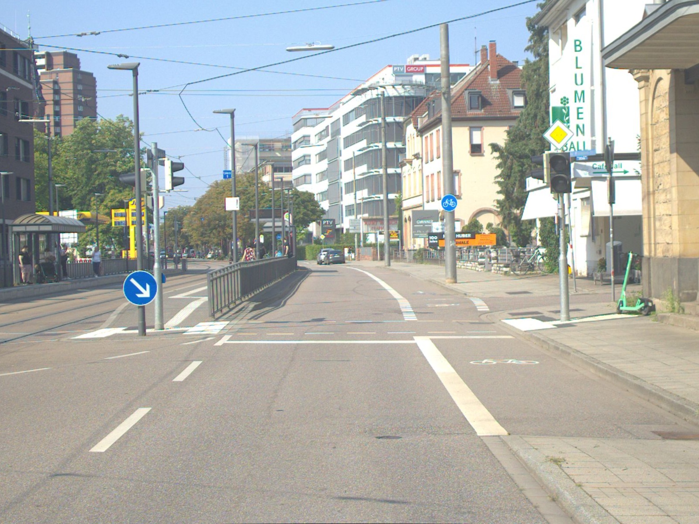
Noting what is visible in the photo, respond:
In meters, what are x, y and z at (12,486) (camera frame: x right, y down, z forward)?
(-2.21, 1.47, 9.81)

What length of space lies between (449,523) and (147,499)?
1.99m

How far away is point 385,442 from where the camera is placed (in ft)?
40.2

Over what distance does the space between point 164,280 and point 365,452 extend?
14.9 metres

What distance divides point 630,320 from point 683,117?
13.4 feet

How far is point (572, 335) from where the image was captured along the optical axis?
999 inches

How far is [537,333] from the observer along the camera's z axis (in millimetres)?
26477

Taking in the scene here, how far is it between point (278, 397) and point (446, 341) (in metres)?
9.45

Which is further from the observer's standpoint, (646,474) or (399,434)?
(399,434)

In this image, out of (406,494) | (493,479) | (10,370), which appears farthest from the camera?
(10,370)

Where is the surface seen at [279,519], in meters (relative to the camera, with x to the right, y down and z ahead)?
(-0.40, 1.46, 8.53)

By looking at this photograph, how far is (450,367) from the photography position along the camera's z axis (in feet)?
64.7

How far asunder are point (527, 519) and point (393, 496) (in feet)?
3.72

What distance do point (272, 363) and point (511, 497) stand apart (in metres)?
11.1

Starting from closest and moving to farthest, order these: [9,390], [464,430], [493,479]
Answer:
[493,479] < [464,430] < [9,390]

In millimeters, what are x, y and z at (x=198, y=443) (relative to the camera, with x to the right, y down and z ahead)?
(-1190, 1429, 11837)

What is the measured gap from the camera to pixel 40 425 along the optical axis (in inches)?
523

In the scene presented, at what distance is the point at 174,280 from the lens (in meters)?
25.9

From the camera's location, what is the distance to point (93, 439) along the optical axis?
12072 millimetres

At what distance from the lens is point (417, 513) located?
883 centimetres

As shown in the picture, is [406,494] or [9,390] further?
[9,390]

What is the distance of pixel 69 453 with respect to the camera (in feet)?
36.9

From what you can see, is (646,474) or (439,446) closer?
(646,474)
